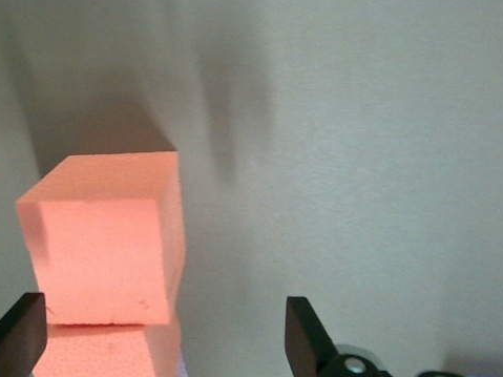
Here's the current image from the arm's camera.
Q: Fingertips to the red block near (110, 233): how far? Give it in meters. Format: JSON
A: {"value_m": 0.043}
